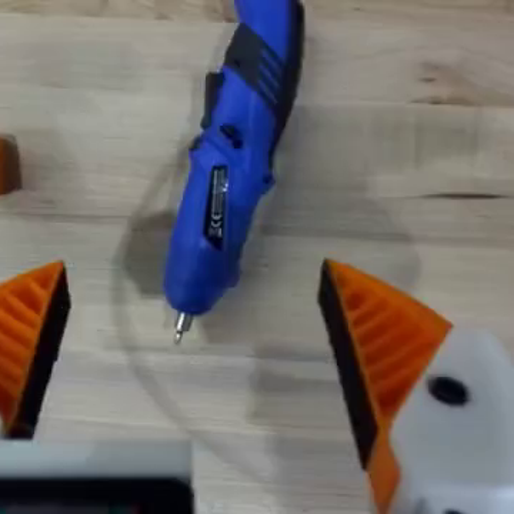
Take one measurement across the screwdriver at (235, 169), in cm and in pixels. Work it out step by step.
Physical size ≈ 5.4 cm
Edge pixels: (189, 159), (273, 178)
Apparent size = sqrt((273 - 189)^2 + (178 - 159)^2) = 86 px
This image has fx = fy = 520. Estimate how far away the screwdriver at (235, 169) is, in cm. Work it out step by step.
Depth = focal length * physical size / apparent size = 520 * 5.4 / 86 = 32.7 cm
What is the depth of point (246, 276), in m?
0.361
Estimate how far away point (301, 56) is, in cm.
31.8
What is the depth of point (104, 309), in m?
0.370
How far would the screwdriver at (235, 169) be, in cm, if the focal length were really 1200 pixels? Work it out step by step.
Depth = focal length * physical size / apparent size = 1200 * 5.4 / 86 = 75.3 cm
